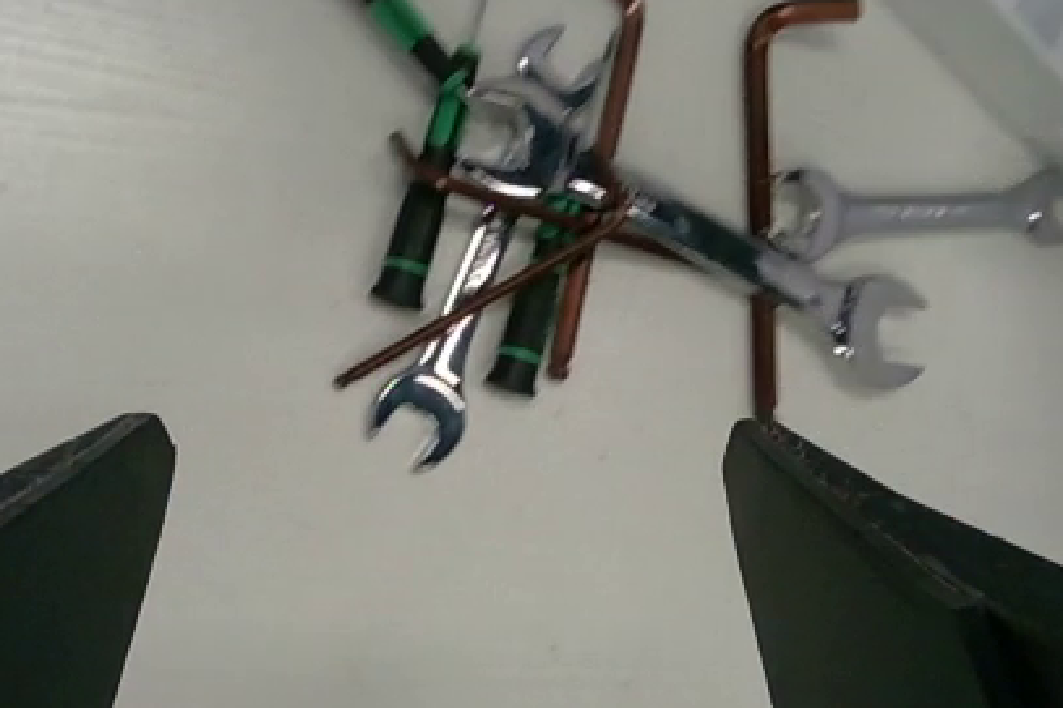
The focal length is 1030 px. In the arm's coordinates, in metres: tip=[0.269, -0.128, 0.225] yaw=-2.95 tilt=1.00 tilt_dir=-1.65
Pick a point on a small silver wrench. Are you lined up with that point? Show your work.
Small silver wrench: at (429, 385)
Spot straight below the gripper: (235, 407)
Error right in the image ~ 0.067 m
Error up in the image ~ 0.007 m
Image right, in the arm's axes = (cos(yaw), sin(yaw)) = (cos(-2.95), sin(-2.95)) = (-0.982, -0.190)
Image up, in the arm's axes = (-sin(yaw), cos(yaw)) = (0.190, -0.982)
Move = error right * image right + error up * image up = 0.067 * (-0.982, -0.190) + 0.007 * (0.190, -0.982) = (-0.064, -0.020) m
New position = tip + move = (0.269, -0.128) + (-0.064, -0.020) = (0.205, -0.148) m
Length of the move = sqrt((-0.064)**2 + (-0.020)**2) = 0.067 m
Lined up (within 0.02 m)? 0.067 >= 0.02, so no
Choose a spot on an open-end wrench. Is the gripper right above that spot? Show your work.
Open-end wrench: at (837, 215)
Spot straight below the gripper: (235, 407)
Error right in the image ~ 0.240 m
Error up in the image ~ 0.078 m
Image right, in the arm's axes = (cos(yaw), sin(yaw)) = (cos(-2.95), sin(-2.95)) = (-0.982, -0.190)
Image up, in the arm's axes = (-sin(yaw), cos(yaw)) = (0.190, -0.982)
Move = error right * image right + error up * image up = 0.240 * (-0.982, -0.190) + 0.078 * (0.190, -0.982) = (-0.221, -0.122) m
New position = tip + move = (0.269, -0.128) + (-0.221, -0.122) = (0.048, -0.250) m
Length of the move = sqrt((-0.221)**2 + (-0.122)**2) = 0.252 m
Lined up (within 0.02 m)? 0.252 >= 0.02, so no
